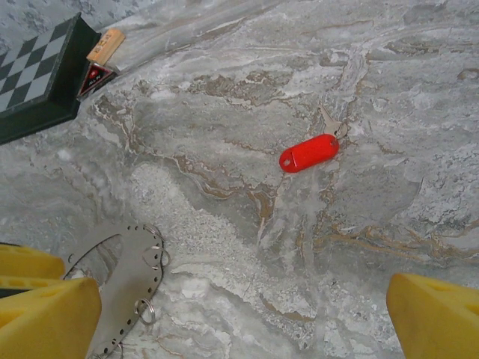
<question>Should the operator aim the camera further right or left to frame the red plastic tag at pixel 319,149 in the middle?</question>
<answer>right</answer>
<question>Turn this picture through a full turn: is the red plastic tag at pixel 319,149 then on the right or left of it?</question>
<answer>right</answer>
